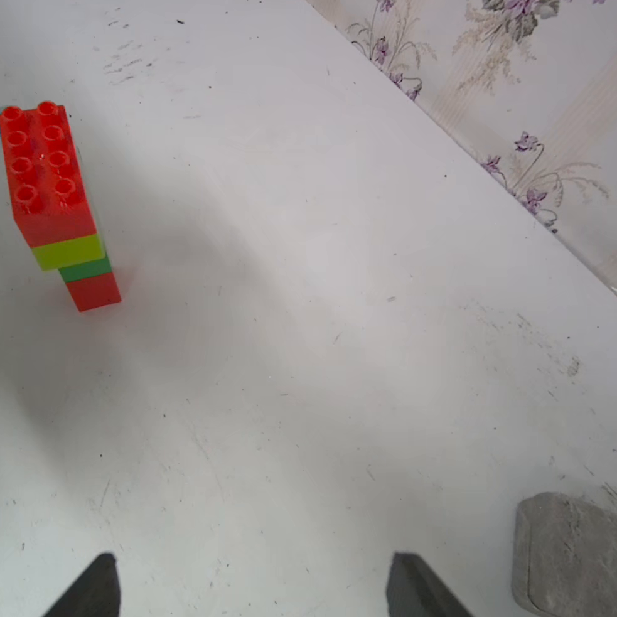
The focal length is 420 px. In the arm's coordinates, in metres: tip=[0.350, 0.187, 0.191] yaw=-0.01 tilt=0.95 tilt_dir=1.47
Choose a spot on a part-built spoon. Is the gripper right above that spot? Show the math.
Part-built spoon: pixel (53, 193)
Going straight down, the gripper lands at: (213, 577)
Offset right in the image ≈ -0.087 m
Offset up in the image ≈ 0.145 m
Image right, in the arm's axes = (cos(yaw), sin(yaw)) = (cos(-0.01), sin(-0.01)) = (1.000, -0.010)
Image up, in the arm's axes = (-sin(yaw), cos(yaw)) = (0.010, 1.000)
Move = offset right × image right + offset up × image up = -0.087 × (1.000, -0.010) + 0.145 × (0.010, 1.000) = (-0.086, 0.146) m
Goal = tip + move = (0.350, 0.187) + (-0.086, 0.146) = (0.264, 0.333) m
Length of the move = √((-0.086)² + 0.146²) = 0.169 m
Lined up (within 0.02 m)? 0.169 ≥ 0.02, so no
